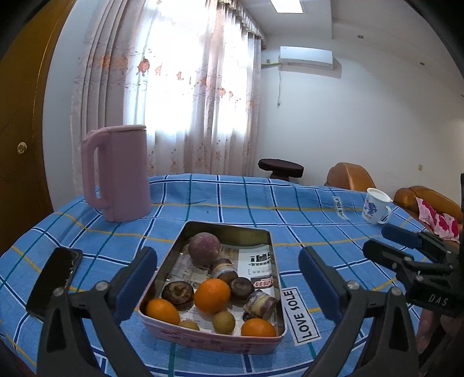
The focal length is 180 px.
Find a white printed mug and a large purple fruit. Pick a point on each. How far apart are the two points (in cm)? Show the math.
White printed mug: pixel (375, 206), depth ≈ 41.5 cm
Large purple fruit: pixel (204, 248), depth ≈ 25.3 cm
Gap in the image plane ≈ 50.7 cm
Depth gap = 41.5 - 25.3 = 16.2 cm
Total distance = sqrt(gap in the image plane^2 + depth gap^2) = sqrt(50.7^2 + 16.2^2) = 53.2 cm
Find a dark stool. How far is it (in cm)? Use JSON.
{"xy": [280, 167], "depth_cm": 208.1}
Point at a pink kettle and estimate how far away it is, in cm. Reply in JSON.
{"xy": [119, 174], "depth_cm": 32.7}
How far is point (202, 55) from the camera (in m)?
1.125
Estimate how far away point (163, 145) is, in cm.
120.9
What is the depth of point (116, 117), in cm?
76.9
